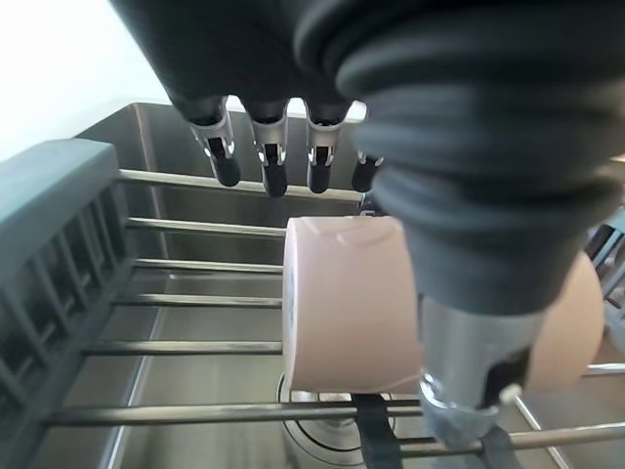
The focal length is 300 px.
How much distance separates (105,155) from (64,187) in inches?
1.49

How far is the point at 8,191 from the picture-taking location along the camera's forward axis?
123 mm

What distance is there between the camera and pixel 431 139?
4.9 centimetres

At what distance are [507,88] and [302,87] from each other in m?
0.064

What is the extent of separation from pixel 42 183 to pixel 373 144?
147 mm

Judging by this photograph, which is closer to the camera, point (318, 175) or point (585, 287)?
point (585, 287)

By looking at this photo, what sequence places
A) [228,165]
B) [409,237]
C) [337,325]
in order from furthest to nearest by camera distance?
[228,165] → [337,325] → [409,237]

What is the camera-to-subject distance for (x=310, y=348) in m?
0.112

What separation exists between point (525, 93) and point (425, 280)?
0.122 feet

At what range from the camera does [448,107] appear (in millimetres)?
47

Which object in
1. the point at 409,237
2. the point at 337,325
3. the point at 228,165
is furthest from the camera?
the point at 228,165

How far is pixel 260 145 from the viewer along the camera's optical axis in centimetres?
15.9

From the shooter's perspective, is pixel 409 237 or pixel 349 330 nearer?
pixel 409 237

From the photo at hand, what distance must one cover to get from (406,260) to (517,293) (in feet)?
0.205

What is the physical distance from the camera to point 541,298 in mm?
58

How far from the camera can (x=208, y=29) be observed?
7.0 cm

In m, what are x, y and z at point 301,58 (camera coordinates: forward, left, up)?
(0.067, 0.004, 0.042)

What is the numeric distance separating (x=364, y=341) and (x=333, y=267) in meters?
0.030

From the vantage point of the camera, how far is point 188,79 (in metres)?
0.087

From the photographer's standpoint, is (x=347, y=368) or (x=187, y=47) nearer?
(x=187, y=47)

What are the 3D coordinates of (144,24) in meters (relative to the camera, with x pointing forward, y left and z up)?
(0.070, 0.040, 0.052)

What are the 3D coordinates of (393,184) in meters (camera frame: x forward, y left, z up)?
(0.062, -0.015, 0.014)

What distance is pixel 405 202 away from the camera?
0.059m
